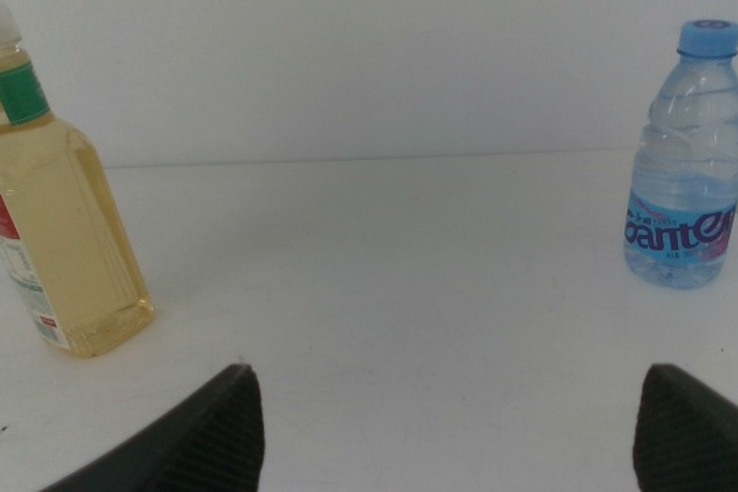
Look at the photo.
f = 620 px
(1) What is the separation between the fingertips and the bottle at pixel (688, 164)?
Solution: 302 millimeters.
